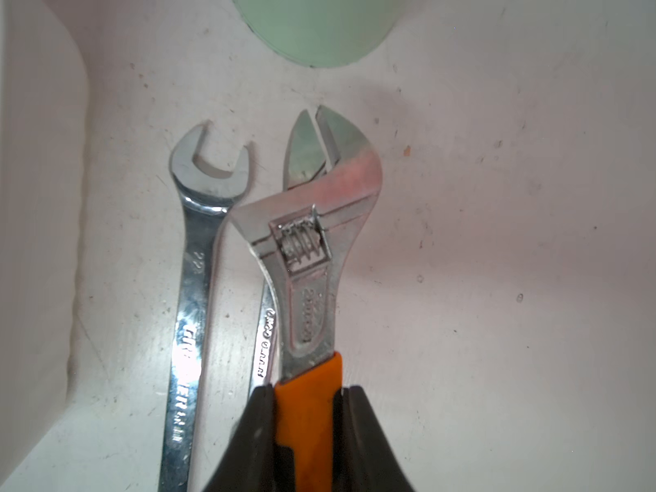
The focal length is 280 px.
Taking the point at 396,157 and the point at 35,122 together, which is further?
the point at 396,157

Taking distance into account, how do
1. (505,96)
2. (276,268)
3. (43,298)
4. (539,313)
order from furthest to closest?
(539,313)
(505,96)
(43,298)
(276,268)

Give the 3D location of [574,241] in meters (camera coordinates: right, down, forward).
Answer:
(0.179, -0.003, 0.211)

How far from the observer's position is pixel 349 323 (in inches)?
7.10

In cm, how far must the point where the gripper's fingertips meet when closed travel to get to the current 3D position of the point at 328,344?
1.9

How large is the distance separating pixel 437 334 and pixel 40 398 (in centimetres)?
22.6

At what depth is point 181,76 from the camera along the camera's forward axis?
0.15 meters

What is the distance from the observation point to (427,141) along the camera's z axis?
0.18 meters

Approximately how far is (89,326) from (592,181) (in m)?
0.34

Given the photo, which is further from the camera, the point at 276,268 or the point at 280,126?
the point at 280,126

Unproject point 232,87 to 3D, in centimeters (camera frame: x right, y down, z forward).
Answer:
(-5.4, -8.3, 15.2)

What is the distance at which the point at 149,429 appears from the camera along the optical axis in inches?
6.37

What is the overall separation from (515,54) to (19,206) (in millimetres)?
274

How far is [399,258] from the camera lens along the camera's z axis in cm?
18.3

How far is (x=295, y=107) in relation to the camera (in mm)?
160

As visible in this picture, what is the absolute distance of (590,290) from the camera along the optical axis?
219 mm

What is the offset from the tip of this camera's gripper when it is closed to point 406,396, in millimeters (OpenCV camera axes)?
(58, 47, 100)

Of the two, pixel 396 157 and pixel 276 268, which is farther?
pixel 396 157

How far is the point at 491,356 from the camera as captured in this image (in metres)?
0.21

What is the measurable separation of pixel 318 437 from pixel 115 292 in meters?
0.14

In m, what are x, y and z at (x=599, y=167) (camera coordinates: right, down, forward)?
(0.195, -0.053, 0.209)

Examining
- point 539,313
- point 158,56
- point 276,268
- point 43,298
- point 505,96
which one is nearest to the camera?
point 276,268

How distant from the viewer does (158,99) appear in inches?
5.71

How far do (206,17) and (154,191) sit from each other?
0.09 m

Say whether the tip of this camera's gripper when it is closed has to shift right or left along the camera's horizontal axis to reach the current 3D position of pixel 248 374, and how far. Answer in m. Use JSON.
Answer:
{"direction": "left", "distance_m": 0.047}

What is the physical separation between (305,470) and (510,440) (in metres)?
0.22

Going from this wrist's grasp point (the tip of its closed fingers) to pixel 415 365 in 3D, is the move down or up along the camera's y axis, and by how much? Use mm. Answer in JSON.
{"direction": "down", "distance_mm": 26}
